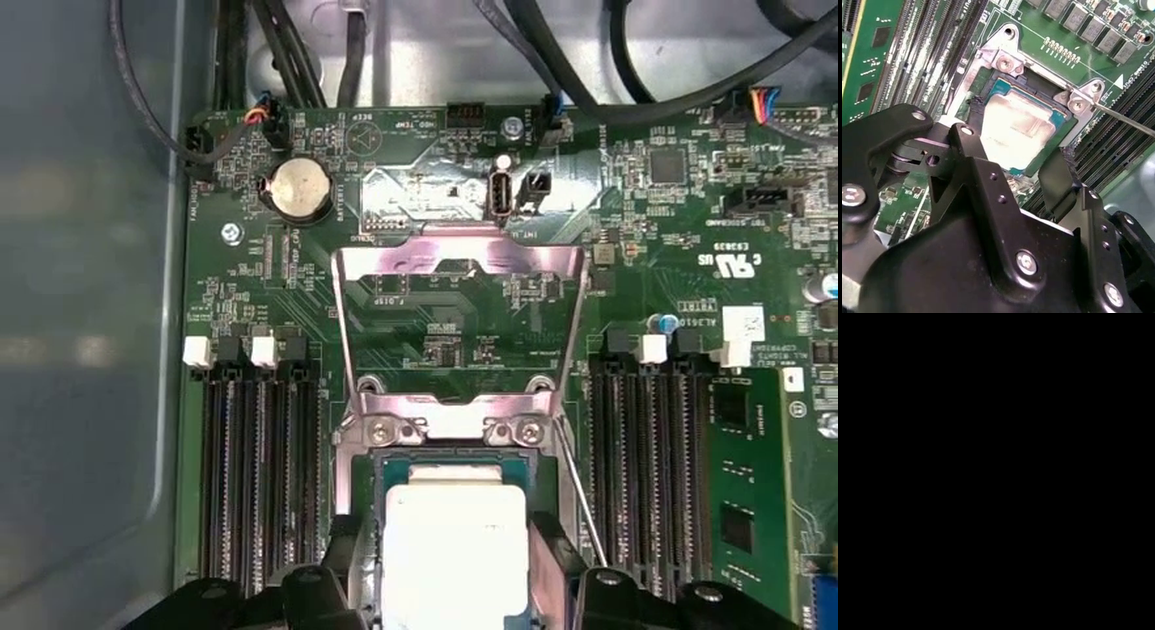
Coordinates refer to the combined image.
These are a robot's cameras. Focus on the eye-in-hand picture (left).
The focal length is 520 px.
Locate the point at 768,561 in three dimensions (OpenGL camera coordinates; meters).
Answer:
(0.093, -0.063, -0.135)

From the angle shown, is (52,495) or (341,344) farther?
(341,344)

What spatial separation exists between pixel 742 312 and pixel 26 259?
0.199 m

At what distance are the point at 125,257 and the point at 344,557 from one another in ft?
0.332

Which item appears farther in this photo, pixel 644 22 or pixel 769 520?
pixel 644 22

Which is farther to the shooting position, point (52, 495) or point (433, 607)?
point (433, 607)

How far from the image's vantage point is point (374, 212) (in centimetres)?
17.5

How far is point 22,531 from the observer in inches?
4.27

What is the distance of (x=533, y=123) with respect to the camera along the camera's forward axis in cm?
17.6

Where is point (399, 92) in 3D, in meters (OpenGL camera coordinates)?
(-0.007, 0.085, -0.194)

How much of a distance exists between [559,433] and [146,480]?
12.8cm

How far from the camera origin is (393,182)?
6.91 inches

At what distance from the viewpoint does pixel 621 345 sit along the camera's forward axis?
15.0 centimetres

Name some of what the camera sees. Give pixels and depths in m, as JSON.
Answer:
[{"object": "cpu cover", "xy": [459, 253], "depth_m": 0.170}]

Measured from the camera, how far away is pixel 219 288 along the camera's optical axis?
17.4 cm

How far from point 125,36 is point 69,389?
0.324 ft

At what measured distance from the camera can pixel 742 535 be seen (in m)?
0.142

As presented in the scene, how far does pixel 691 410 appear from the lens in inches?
6.31
